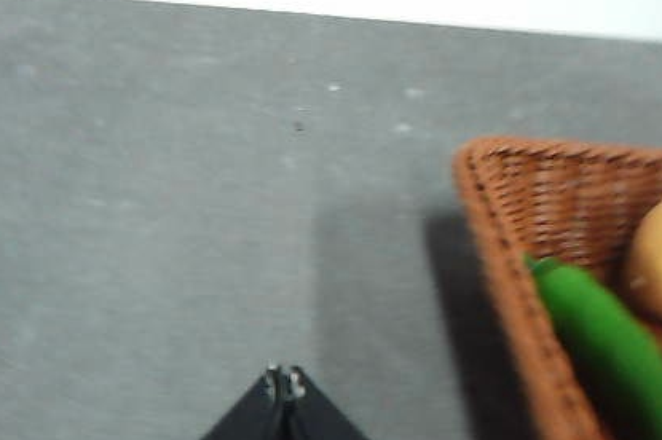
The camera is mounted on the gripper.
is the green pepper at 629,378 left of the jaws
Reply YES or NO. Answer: NO
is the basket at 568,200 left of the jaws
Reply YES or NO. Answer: NO
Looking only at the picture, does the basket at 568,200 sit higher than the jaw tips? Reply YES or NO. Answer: YES.
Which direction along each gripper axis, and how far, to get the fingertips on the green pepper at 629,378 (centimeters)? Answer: Move 12 centimeters right, 7 centimeters down and 12 centimeters forward.
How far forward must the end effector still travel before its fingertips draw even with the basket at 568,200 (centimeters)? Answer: Looks like 24 centimeters.
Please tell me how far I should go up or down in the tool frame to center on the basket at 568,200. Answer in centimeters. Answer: In the gripper's frame, the vertical correction needed to align with the basket at 568,200 is 4 centimeters down.
